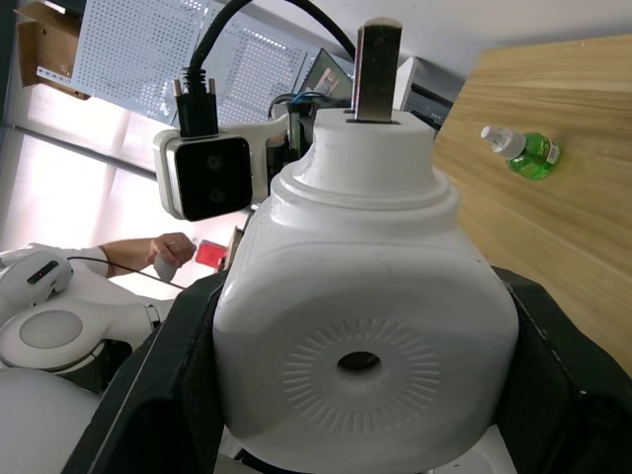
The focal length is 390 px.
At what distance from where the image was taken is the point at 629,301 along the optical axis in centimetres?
28.5

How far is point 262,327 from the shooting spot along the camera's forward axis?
2.57 inches

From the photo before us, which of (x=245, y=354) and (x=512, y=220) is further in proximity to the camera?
(x=512, y=220)

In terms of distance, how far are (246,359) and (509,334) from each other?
0.047 m

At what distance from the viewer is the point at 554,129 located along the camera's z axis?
0.417m

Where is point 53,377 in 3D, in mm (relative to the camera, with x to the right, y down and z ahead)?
(-176, 95, 255)

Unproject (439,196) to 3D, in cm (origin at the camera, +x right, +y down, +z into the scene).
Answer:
(2.3, -0.7, 7.0)

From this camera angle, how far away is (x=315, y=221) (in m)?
0.069

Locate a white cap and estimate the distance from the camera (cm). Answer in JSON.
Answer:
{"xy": [507, 141], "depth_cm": 40.2}

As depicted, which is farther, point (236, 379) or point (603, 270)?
point (603, 270)

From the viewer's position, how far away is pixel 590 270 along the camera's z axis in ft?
1.061

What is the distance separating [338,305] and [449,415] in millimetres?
34

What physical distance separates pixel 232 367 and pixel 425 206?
0.045m

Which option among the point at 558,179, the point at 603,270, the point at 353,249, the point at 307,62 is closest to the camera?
the point at 353,249

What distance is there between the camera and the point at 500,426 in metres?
0.078

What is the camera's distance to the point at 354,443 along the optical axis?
0.078 meters

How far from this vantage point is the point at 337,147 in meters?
0.068

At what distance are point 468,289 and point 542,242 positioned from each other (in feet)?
1.226
